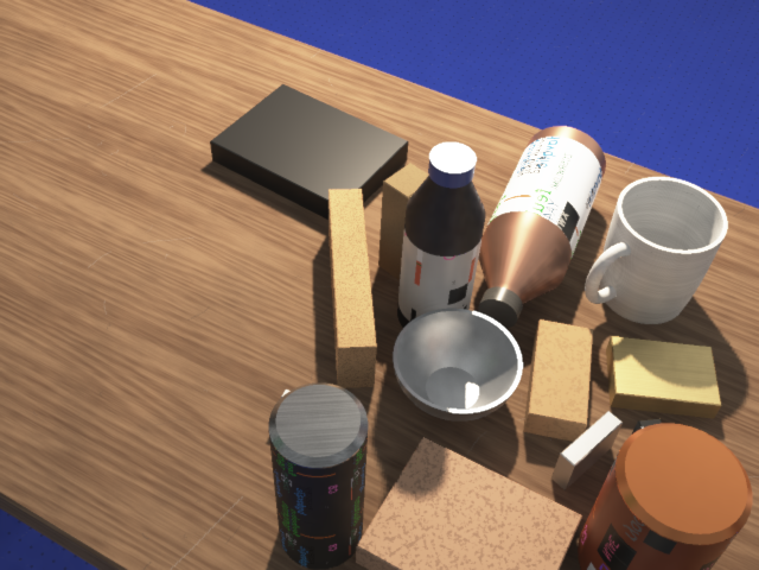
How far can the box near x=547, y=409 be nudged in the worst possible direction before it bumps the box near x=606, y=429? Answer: 0.5 cm
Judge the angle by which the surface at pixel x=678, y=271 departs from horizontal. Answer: 89 degrees
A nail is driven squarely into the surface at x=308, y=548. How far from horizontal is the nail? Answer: 0 degrees
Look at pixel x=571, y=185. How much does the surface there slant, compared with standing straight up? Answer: 62 degrees
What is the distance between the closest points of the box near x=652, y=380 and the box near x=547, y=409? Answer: 1.5 cm
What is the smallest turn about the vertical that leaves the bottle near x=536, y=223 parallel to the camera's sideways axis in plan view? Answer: 67 degrees
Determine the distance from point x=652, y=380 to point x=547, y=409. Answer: 8.7 cm
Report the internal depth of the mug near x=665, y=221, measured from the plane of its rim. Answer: 7.9 cm
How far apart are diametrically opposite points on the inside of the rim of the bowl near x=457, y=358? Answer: 8.5 cm
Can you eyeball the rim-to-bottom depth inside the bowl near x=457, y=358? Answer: 3.7 cm
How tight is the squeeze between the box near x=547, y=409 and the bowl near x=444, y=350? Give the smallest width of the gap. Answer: 1.3 cm
